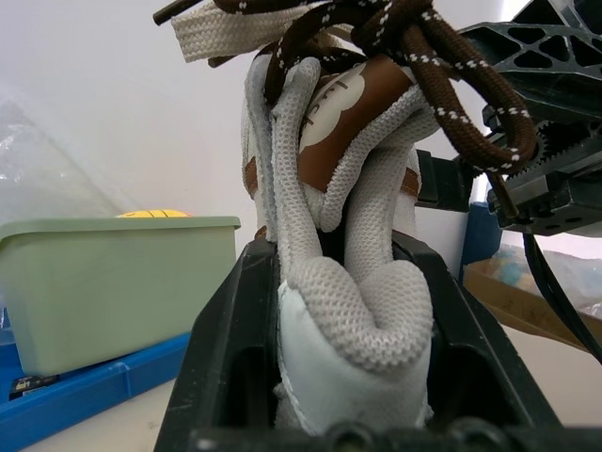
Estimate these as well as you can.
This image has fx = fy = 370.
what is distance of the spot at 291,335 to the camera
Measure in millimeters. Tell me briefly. Roughly 59 mm from the viewpoint.
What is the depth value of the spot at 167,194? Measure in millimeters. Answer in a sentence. It's 646 mm away.
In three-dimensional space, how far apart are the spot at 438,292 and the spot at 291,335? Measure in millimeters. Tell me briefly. Best guess: 28 mm.
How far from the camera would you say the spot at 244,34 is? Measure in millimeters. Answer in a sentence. I'd say 82 mm.
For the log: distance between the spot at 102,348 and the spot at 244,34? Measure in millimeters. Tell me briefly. Somewhere around 408 mm.
